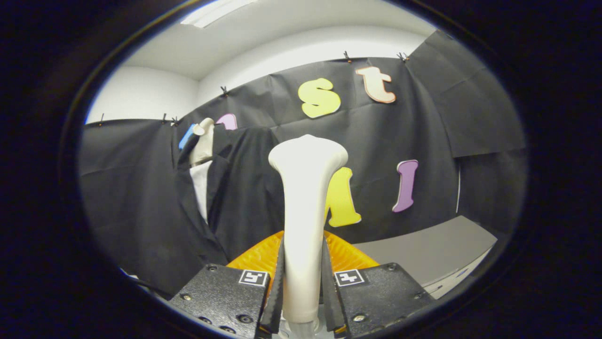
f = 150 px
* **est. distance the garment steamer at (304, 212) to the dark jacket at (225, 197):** 0.256 metres.
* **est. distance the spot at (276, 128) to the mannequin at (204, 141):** 0.410 metres.
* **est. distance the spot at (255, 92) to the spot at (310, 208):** 0.879 metres.
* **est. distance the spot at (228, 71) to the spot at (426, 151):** 2.035 metres.
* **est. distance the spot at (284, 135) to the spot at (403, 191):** 0.652 metres.
